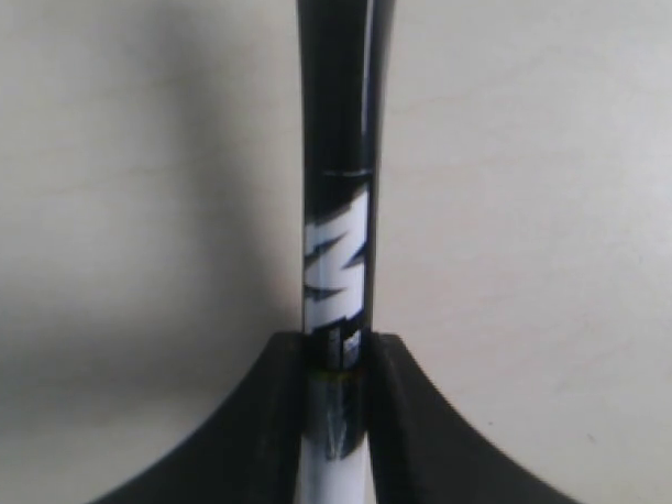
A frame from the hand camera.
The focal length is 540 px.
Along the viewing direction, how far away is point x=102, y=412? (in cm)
12.9
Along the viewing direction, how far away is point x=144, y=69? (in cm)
11.1
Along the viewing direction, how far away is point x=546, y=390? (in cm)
14.7
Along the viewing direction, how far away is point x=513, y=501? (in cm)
6.3
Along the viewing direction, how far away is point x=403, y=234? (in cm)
12.9
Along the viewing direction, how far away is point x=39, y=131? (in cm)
11.1
